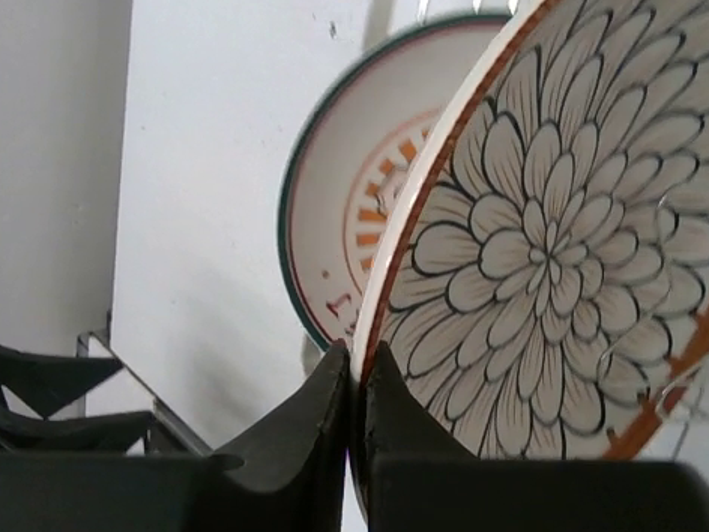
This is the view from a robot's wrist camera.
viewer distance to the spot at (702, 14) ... 176 millimeters
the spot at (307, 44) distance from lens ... 498 millimeters
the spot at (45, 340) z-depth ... 859 millimeters
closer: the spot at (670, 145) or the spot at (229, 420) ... the spot at (670, 145)
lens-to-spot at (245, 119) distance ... 569 millimeters
